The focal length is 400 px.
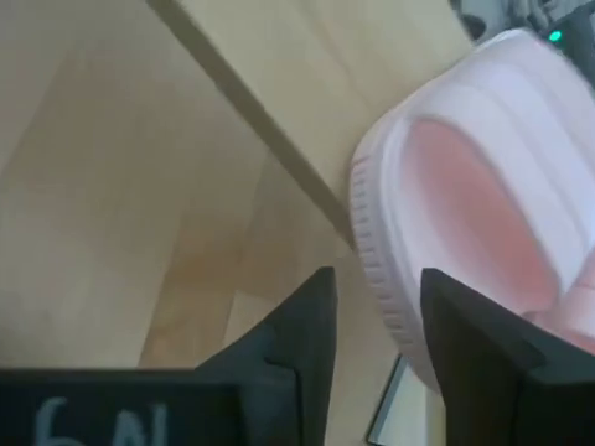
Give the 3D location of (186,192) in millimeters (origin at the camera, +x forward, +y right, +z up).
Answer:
(273, -72, 20)

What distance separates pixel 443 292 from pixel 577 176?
10.1 centimetres

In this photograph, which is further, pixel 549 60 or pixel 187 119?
pixel 187 119

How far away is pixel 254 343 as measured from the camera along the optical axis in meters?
0.066

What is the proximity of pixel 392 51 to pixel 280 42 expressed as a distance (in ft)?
0.248

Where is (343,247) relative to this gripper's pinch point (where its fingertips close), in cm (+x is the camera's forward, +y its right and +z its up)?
(24.0, 2.1, -0.2)

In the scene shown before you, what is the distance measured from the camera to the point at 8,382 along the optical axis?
0.122 ft

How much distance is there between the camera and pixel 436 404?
1.210 feet

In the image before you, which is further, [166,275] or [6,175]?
[166,275]

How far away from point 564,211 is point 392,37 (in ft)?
0.400

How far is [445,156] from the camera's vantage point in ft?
0.450

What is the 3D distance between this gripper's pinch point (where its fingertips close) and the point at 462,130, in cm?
6.5

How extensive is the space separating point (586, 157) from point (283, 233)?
0.680 feet

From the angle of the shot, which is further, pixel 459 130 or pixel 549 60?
pixel 549 60

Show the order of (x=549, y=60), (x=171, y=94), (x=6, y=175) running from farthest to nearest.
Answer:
(x=171, y=94) → (x=6, y=175) → (x=549, y=60)

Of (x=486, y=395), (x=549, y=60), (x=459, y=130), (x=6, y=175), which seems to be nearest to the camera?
(x=486, y=395)

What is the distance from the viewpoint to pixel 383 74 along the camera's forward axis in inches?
7.52

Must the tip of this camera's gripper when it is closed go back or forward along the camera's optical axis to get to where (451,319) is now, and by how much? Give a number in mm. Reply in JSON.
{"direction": "back", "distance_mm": 27}

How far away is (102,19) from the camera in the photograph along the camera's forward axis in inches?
10.54

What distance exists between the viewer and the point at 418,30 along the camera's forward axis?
224 mm

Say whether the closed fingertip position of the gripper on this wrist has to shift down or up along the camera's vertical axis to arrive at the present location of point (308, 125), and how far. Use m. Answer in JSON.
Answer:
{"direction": "up", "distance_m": 0.055}

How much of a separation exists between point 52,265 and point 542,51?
25.1 centimetres

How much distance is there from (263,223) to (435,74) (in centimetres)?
15.6

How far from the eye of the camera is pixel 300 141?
146mm

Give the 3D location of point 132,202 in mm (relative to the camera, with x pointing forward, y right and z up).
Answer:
(250, -98, 12)

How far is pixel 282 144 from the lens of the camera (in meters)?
0.145

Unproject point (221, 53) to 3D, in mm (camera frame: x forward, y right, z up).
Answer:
(133, -24, 55)
